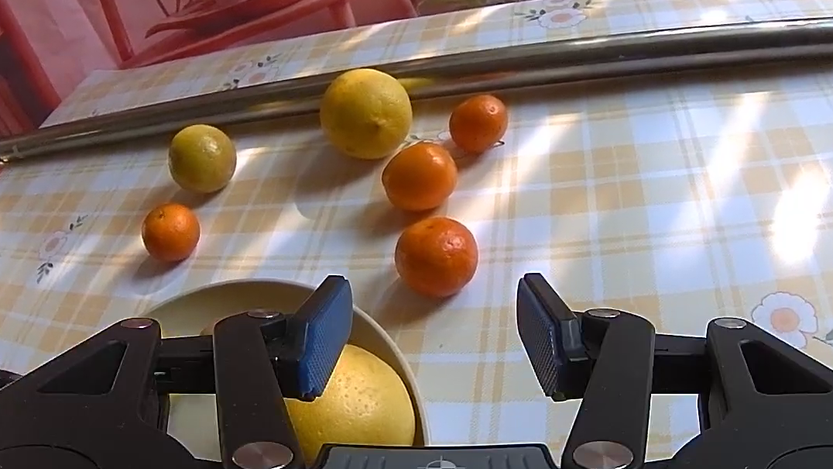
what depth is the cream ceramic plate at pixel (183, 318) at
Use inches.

10.6 in

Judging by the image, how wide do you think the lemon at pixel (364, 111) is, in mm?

56 mm

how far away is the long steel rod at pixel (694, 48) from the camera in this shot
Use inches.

13.4 in

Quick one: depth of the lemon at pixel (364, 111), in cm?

33.5 cm

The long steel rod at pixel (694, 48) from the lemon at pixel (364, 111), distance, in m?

0.212 m

